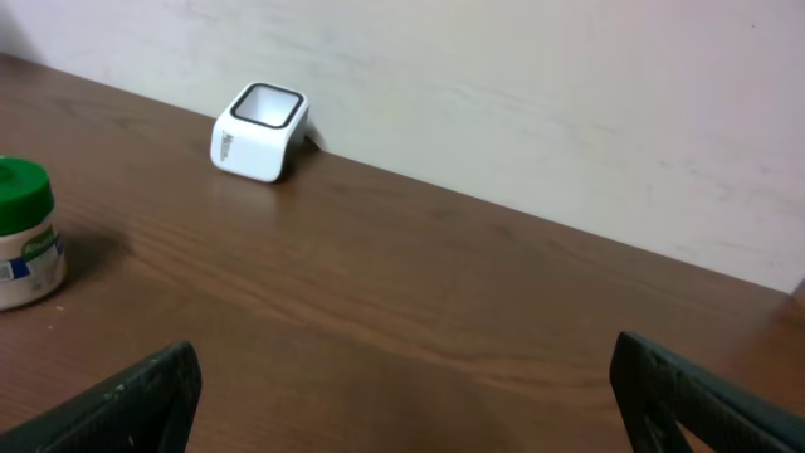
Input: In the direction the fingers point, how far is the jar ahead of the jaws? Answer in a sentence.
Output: For the fingertips to be even with the jar, the arm must advance 154 mm.
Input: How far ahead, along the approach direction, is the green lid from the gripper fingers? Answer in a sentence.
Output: Only counting the approach direction, the green lid is forward of the fingertip plane by 157 mm.
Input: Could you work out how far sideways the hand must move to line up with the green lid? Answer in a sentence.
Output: For the fingers to line up with the green lid, the hand should shift 227 mm to the left.
